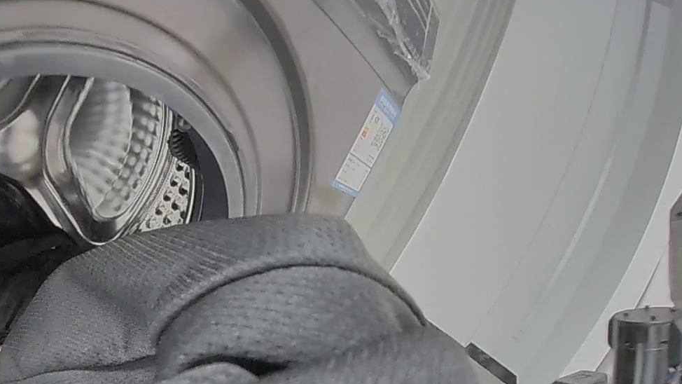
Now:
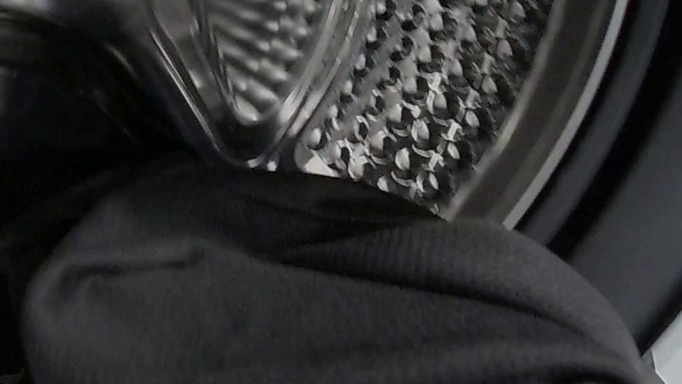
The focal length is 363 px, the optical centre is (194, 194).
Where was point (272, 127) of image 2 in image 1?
[113, 225]
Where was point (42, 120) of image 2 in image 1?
out of view
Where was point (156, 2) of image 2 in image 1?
[46, 166]
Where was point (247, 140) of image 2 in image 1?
[97, 233]
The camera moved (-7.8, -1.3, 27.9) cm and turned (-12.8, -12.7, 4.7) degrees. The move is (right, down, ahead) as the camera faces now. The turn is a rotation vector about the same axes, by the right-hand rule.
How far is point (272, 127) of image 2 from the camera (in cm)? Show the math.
In image 1: (113, 225)
Lens distortion: small
Corrected for the turn = (113, 225) rotated by (12.8, 12.7, -4.7) degrees = (194, 147)
Disparity in x = 194 - 272 = -78 px
Pixels from centre = 194 - 194 = 0 px
Depth = (focal length * move right - pixels from centre * move ahead) / disparity = (363 * (-7.8) - 0 * 27.9) / (-78) = (-2831.4 - 0) / (-78) = -2831.4 / (-78) = 36.3 cm
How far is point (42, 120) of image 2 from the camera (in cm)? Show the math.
In image 1: out of view, so can't triangulate
Depth ≈ 24.3 cm
